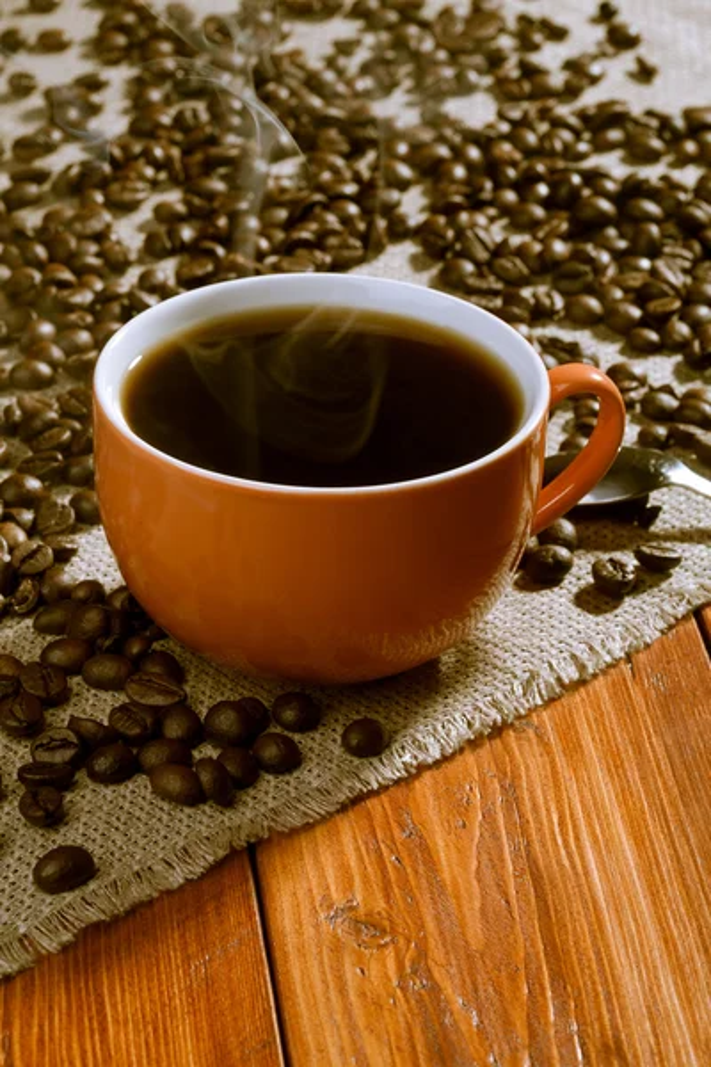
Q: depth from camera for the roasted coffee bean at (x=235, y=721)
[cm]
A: 38.5 cm
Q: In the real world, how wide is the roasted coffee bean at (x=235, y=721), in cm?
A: 0.9 cm
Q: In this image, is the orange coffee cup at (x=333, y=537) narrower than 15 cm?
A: yes
